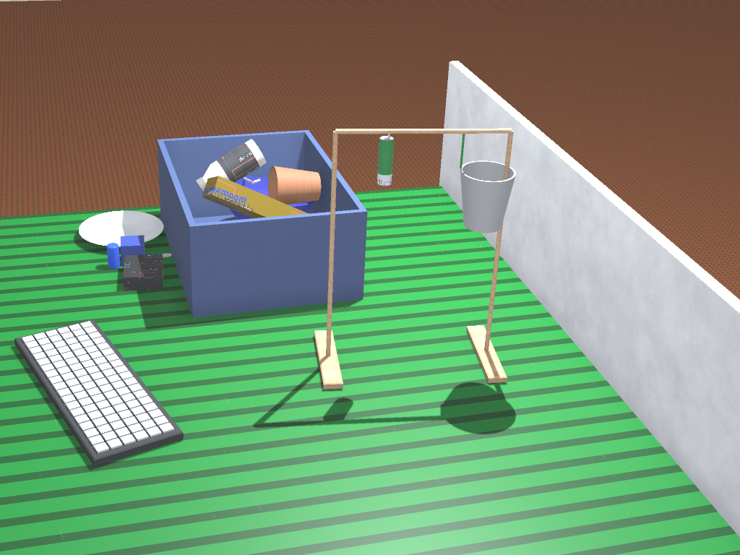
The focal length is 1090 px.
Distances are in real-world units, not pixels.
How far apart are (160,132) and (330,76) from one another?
3.503 feet

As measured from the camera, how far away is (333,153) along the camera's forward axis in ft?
5.128

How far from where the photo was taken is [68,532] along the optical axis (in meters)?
1.354

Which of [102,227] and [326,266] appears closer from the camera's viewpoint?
[326,266]

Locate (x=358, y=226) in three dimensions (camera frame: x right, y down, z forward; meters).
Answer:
(-0.020, -0.086, 1.847)

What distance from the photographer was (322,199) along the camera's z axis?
81.85 inches

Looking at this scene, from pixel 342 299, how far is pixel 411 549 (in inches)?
24.98

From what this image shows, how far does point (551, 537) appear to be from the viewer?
1387mm

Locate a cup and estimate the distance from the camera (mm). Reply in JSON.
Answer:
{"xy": [485, 195], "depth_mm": 1572}

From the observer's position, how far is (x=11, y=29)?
556.7cm

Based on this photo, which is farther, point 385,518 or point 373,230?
point 373,230

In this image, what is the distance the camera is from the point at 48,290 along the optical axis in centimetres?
189.5

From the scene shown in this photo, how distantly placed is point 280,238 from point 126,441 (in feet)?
1.535

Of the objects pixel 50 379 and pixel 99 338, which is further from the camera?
pixel 99 338

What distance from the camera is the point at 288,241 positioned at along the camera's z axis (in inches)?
71.64

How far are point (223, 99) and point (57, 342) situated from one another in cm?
317.9

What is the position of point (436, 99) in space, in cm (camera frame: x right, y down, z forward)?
(30.1, -80.2, 489.7)

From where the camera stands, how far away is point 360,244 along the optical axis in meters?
1.865
